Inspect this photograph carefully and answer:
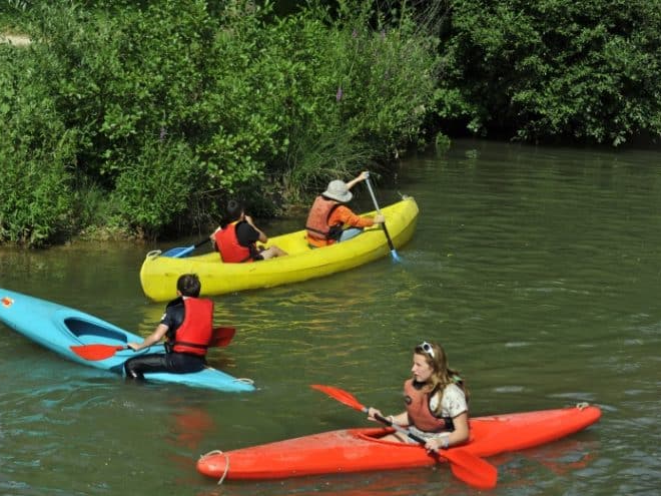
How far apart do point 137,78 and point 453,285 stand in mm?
4564

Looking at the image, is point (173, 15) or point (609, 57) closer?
point (173, 15)

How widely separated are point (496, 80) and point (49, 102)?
12.8 metres

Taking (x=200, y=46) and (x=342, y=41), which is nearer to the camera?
(x=200, y=46)

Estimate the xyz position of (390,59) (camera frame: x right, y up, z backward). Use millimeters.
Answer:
(985, 3112, -17858)

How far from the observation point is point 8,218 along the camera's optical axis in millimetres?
12647

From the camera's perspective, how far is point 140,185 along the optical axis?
12.9m

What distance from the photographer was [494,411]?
8.67 meters

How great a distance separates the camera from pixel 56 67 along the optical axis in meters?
13.1

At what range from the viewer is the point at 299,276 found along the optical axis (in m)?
12.3

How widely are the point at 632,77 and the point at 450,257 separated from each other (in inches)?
389

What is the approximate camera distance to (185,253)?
473 inches

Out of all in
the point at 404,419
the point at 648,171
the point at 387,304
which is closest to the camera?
the point at 404,419

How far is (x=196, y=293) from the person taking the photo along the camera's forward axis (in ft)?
28.9

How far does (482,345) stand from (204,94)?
5.55 m

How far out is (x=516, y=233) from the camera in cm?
1497

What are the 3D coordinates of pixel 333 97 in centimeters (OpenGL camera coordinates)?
(4, 230, -1653)

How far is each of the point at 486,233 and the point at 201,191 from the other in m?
3.99

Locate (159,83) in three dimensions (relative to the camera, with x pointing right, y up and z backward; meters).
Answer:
(-2.09, 2.01, -13.21)

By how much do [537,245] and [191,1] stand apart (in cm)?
553

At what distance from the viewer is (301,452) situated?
7295 millimetres

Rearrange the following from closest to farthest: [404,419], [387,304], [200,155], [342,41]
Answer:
[404,419] < [387,304] < [200,155] < [342,41]

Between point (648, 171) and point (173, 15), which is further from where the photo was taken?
point (648, 171)
